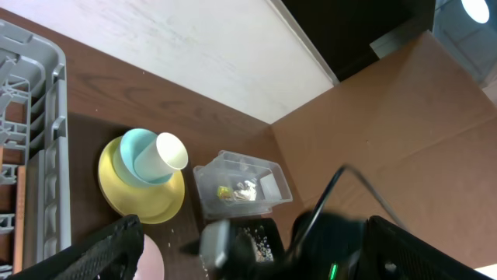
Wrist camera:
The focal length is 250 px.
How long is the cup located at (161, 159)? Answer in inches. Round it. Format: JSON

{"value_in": 4}

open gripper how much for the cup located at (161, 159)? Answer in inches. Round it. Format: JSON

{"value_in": 3}

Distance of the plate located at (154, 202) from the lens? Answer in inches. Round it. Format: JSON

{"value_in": 19}

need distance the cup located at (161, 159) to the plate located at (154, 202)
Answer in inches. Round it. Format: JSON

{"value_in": 4}

